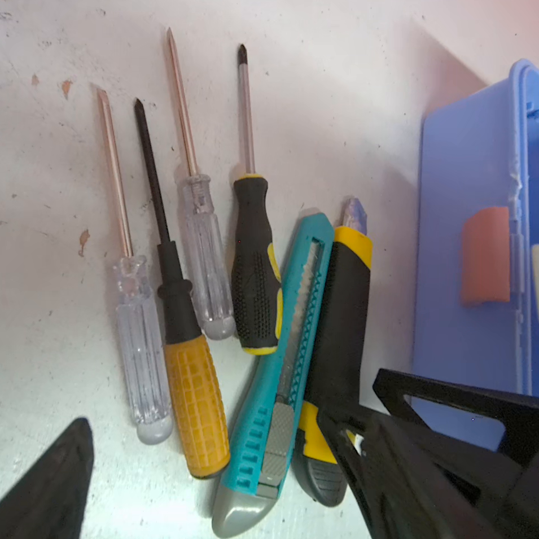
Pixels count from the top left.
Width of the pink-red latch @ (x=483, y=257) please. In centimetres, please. Just about 3 centimetres.
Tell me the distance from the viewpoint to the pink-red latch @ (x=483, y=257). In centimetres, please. 21 centimetres.
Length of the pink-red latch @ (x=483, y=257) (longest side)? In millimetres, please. It's 48 millimetres long.
